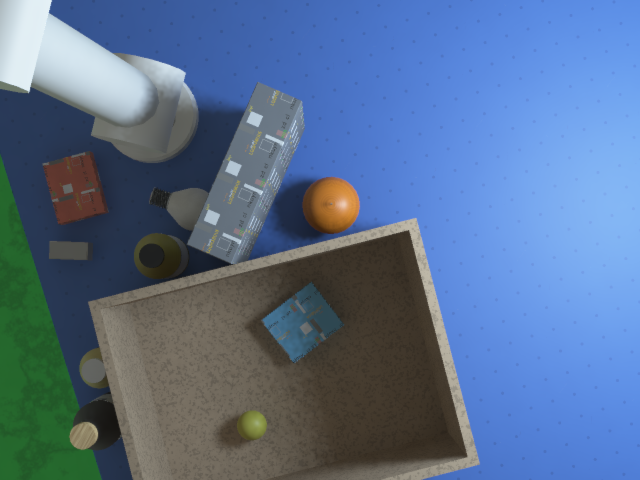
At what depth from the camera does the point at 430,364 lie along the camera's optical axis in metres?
1.658

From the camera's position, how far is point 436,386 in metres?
1.655

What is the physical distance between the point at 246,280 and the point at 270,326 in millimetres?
75

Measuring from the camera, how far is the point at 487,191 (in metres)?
1.666

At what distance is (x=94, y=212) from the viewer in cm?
163.7

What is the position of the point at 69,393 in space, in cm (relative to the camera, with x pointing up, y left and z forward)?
(-32.4, 52.8, 257.7)

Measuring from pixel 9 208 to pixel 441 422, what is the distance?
1280 mm

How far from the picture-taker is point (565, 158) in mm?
1667

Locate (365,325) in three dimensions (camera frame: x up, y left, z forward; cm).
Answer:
(-11.6, -6.2, 165.9)

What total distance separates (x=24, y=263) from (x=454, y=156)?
123.3 cm

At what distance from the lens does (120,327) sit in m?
1.547

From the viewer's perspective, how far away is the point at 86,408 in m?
1.510

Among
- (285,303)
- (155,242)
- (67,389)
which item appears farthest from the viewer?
(67,389)

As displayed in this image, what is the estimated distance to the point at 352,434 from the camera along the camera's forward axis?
65.18 inches

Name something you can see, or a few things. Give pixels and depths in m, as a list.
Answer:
- box [249, 176]: 1.385 m

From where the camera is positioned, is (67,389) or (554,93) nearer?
(554,93)

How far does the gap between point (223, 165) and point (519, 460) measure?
1.985 ft

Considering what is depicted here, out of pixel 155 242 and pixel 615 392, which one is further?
pixel 615 392
